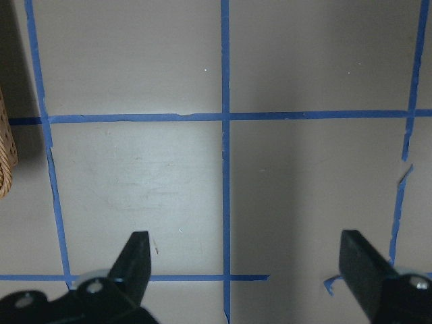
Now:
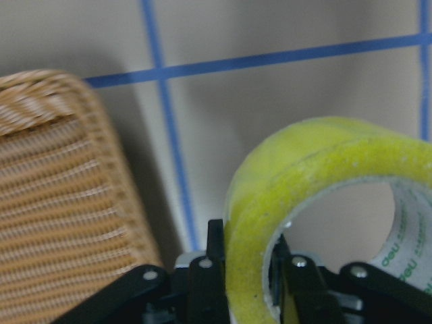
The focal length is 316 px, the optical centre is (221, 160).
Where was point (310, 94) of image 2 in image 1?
out of view
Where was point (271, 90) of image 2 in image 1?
out of view
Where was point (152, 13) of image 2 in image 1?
out of view
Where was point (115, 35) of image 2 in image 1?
out of view
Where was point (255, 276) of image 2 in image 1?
out of view
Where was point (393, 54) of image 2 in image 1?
out of view
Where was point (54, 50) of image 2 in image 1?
out of view
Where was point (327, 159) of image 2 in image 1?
out of view
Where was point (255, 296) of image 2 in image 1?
out of view
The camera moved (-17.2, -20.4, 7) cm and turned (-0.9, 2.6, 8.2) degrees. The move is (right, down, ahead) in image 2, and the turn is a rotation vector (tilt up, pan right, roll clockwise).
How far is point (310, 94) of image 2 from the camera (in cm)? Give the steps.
In image 1: out of view, so can't triangulate
Depth by eye ~ 29.2 cm
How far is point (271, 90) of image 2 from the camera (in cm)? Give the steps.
In image 1: out of view, so can't triangulate
Depth by eye ~ 28.9 cm
